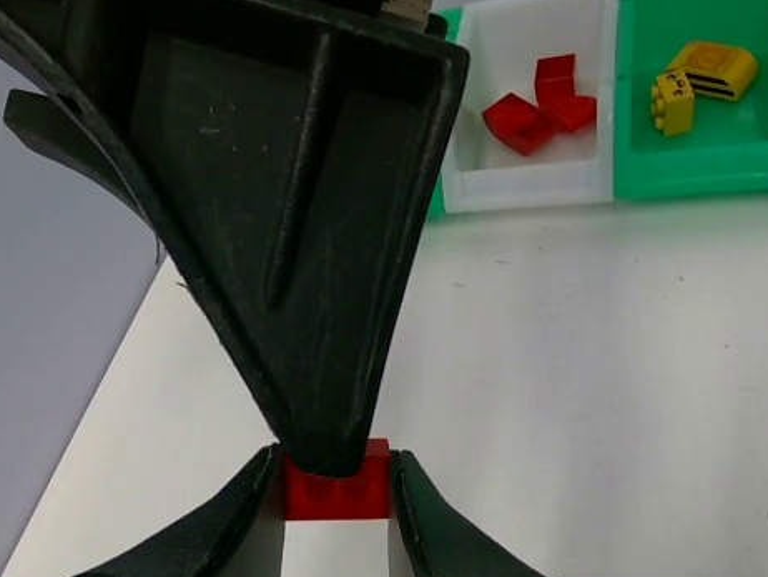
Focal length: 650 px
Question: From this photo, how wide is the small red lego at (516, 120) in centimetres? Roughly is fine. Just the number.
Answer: 4

